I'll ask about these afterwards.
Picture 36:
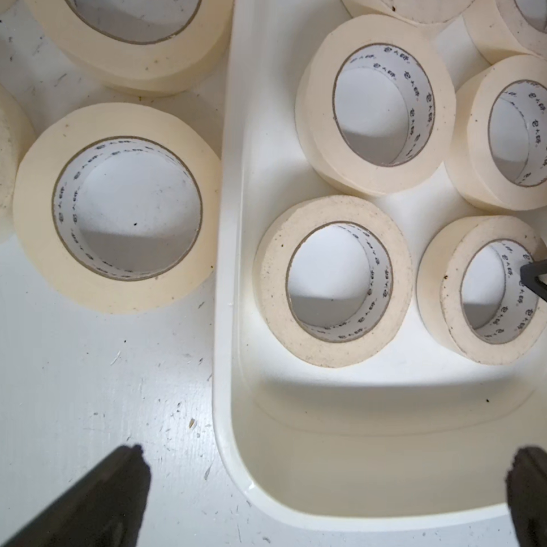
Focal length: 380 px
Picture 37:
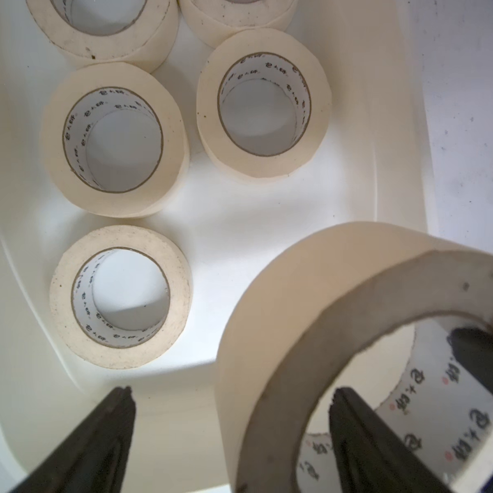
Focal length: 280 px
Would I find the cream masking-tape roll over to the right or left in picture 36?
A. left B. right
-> B
